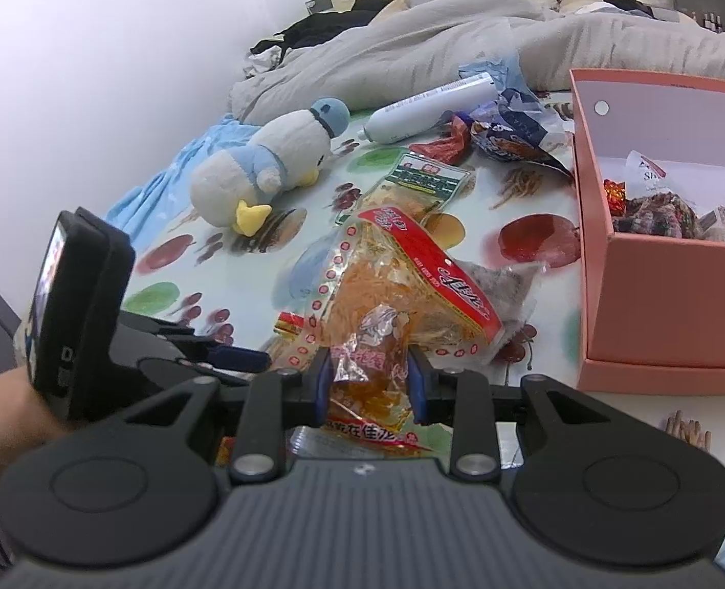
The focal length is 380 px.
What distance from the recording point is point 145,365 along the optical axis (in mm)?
163

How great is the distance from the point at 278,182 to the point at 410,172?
0.166 m

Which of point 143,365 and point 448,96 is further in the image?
point 448,96

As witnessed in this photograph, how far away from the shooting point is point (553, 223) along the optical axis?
1.110ft

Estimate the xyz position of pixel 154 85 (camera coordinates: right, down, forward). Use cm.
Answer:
(-90.7, -88.4, 128.1)

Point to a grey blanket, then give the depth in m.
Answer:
(437, 40), 0.645 m

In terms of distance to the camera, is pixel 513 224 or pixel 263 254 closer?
pixel 513 224

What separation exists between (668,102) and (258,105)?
892 millimetres

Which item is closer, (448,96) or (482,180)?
(482,180)

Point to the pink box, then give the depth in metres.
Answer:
[667,296], 0.138 metres

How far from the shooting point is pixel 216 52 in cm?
154.6

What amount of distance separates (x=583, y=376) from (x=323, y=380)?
177 mm

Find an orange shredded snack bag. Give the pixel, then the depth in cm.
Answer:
(386, 296), 15.7 cm

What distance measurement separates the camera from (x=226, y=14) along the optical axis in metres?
1.534

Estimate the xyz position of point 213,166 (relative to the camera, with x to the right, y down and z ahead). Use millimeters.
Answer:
(-188, -159, 433)

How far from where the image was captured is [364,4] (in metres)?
1.313

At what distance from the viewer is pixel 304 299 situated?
0.360m

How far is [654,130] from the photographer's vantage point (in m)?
0.328

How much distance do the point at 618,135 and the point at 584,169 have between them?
7.54 inches

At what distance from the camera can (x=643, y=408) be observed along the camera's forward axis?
183 mm
